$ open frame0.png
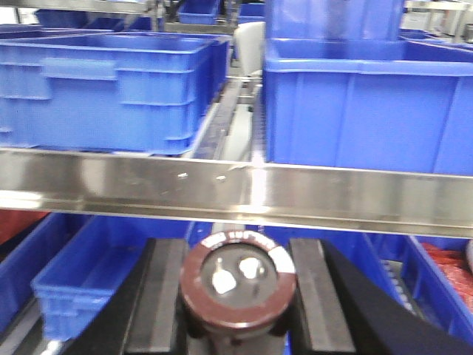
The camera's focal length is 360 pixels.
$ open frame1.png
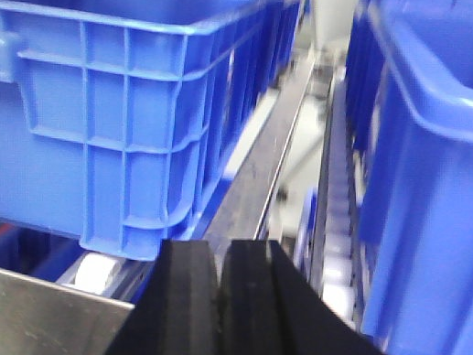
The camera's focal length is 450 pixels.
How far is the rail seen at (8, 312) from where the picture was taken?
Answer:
10.3 in
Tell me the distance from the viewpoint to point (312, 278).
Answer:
14.3 in
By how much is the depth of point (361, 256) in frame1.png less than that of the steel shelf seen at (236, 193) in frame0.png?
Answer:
7.3 in
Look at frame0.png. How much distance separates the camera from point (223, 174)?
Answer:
20.9 in
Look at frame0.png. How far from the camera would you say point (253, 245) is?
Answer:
4.0 in
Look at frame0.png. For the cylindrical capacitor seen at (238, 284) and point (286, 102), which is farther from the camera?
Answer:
point (286, 102)
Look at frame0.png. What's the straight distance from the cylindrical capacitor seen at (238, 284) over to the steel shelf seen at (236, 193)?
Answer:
17.7 in
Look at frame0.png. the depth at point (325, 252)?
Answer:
4.0 in
